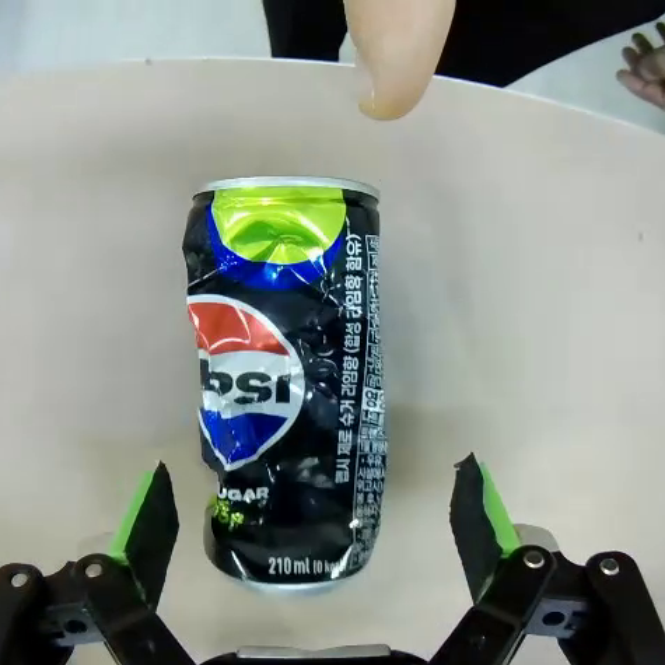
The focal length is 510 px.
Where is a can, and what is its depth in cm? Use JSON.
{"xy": [280, 251], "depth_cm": 11.3}
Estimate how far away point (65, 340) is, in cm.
16.0
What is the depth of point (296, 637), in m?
0.185
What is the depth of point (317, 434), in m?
0.123
